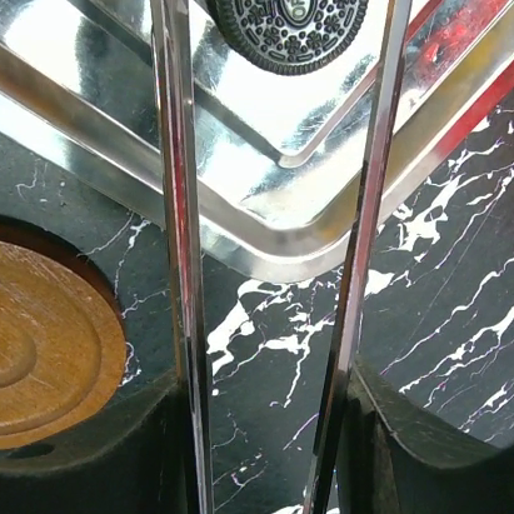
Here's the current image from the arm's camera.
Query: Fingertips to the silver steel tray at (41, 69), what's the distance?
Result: roughly 0.110 m
